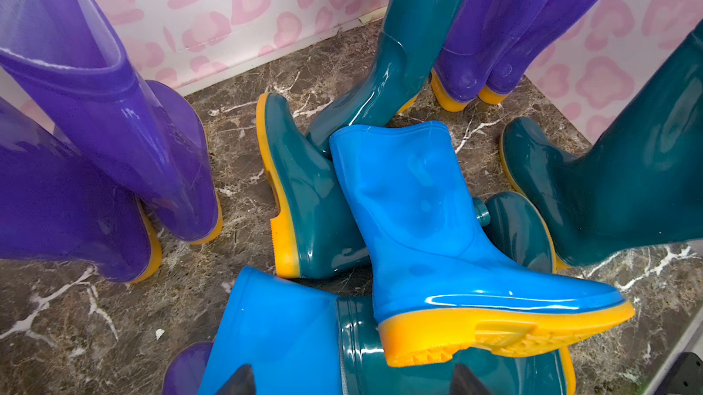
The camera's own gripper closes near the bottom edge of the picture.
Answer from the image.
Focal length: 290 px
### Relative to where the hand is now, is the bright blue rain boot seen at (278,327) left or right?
Confirmed: left.

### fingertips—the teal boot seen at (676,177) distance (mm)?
The gap is 393 millimetres.

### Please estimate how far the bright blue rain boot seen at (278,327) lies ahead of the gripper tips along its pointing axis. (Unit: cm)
Around 15.7 centimetres forward.

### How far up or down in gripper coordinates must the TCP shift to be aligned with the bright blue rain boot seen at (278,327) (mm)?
It's 146 millimetres down in the gripper's frame.

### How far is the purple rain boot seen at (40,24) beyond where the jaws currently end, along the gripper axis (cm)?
That'd be 11.3 centimetres.

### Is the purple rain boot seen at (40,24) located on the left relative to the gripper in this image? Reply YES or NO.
YES

